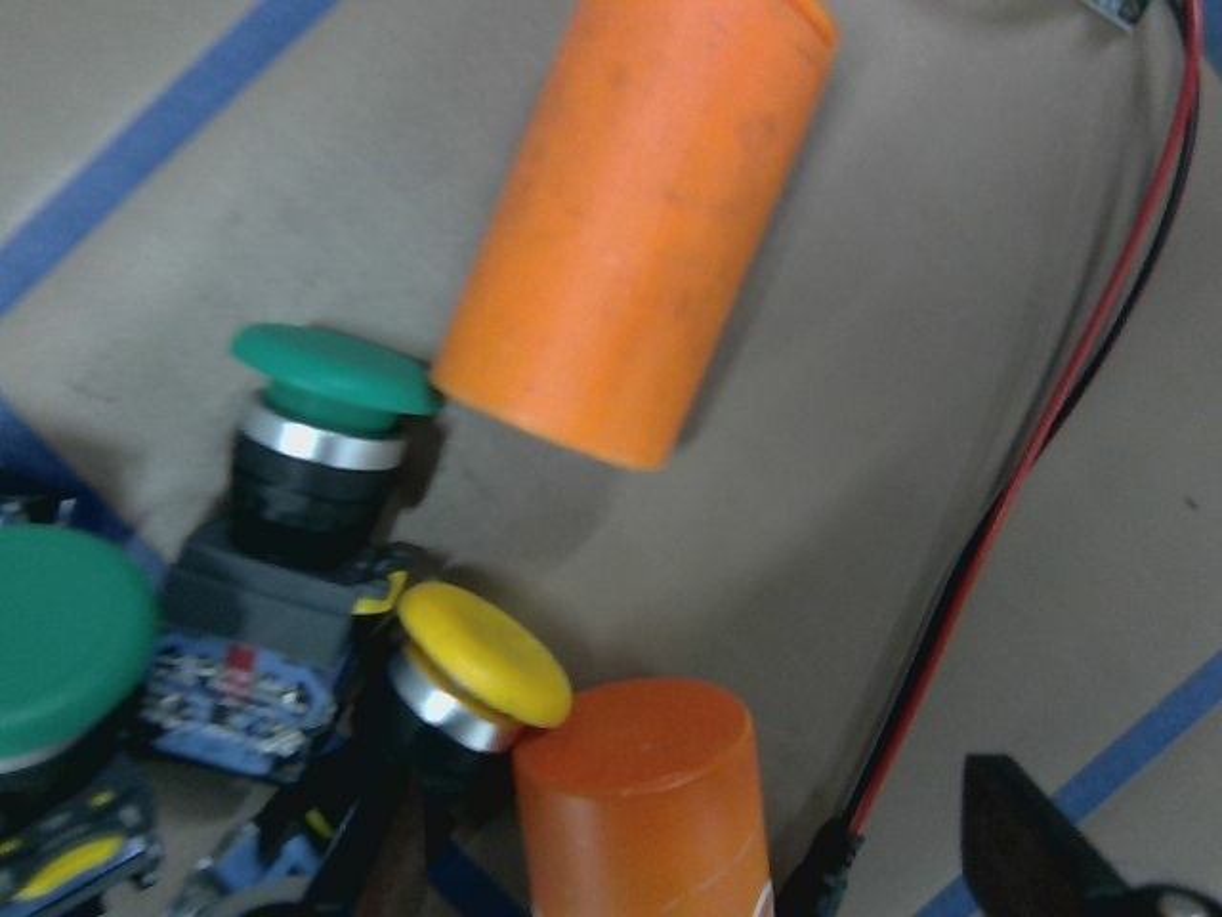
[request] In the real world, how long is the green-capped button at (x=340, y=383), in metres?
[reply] 0.035 metres.
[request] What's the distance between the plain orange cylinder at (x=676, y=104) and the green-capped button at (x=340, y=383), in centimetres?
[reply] 7.0 centimetres.
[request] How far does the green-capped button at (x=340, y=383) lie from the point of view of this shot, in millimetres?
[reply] 148 millimetres.
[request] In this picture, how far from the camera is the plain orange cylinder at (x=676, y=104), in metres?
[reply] 0.135 metres.
